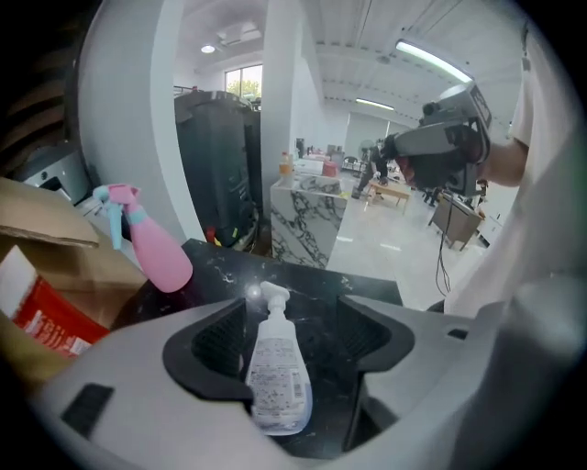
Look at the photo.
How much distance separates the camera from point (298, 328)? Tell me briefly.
Around 7.0 inches.

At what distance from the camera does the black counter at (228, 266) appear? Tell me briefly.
10.1 inches from the camera.

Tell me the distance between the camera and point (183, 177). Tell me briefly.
Approximately 17.3 inches.

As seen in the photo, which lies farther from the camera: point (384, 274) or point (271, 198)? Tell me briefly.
Point (384, 274).

